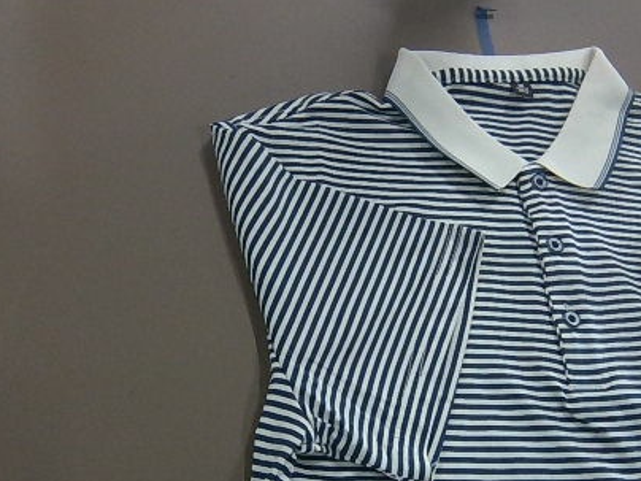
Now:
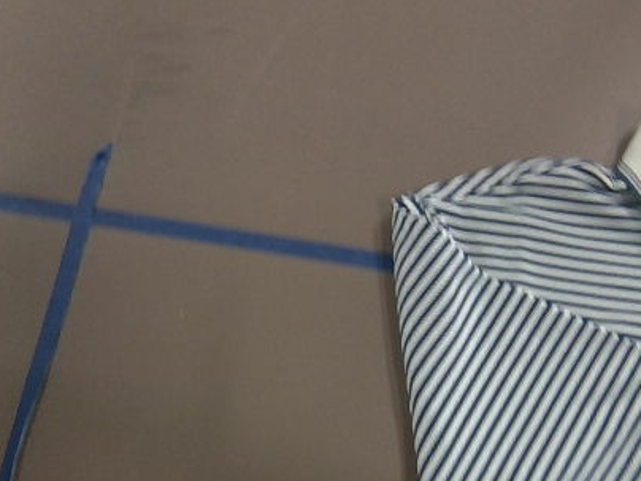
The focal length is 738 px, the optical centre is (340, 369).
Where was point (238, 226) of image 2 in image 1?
out of view
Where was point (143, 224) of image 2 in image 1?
out of view
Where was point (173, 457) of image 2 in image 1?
out of view
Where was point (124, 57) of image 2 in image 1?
out of view
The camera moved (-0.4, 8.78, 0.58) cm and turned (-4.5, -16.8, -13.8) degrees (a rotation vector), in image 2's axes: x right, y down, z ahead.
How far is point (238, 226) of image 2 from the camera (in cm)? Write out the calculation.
In image 1: out of view, so can't triangulate
Depth by eye ≈ 37.6 cm
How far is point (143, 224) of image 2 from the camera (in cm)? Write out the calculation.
In image 1: out of view, so can't triangulate
Depth by eye ≈ 37.6 cm
